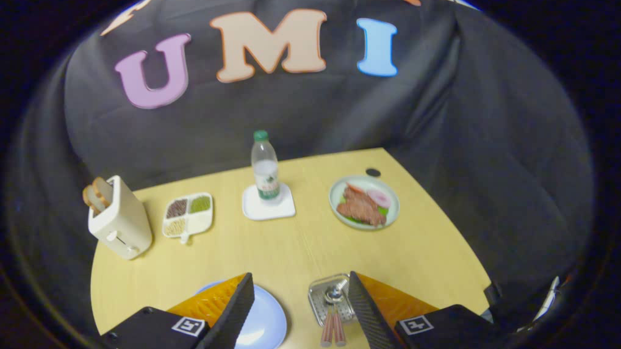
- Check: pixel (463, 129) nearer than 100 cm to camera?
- Yes.
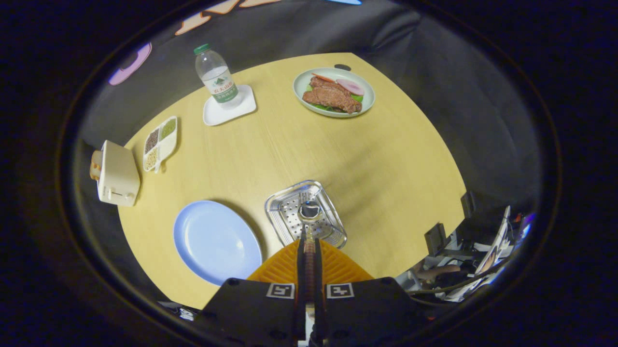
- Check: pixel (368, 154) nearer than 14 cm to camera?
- No.
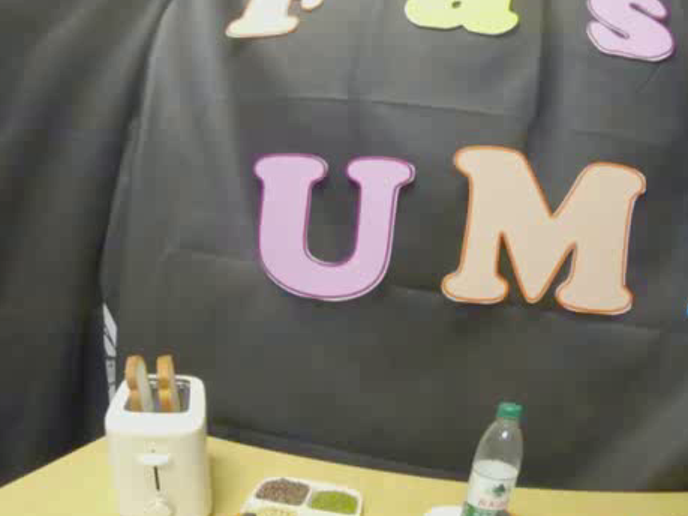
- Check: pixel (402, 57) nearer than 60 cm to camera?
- No.
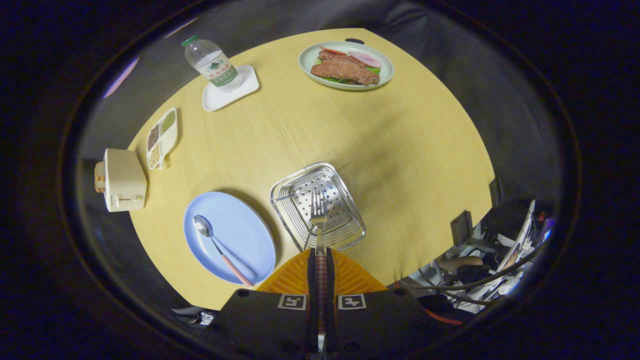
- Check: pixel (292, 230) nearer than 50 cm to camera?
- Yes.
